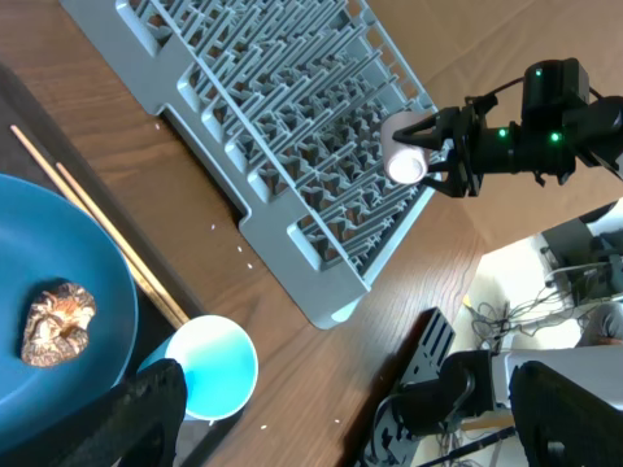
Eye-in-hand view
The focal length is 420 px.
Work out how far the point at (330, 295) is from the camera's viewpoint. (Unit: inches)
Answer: approximately 19.0 in
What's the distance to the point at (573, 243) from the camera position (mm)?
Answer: approximately 3175 mm
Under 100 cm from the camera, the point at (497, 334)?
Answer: no
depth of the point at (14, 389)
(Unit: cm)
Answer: approximately 31.3 cm
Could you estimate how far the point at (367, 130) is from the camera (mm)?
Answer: approximately 747 mm
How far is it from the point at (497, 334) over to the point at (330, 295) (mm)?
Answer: approximately 2514 mm
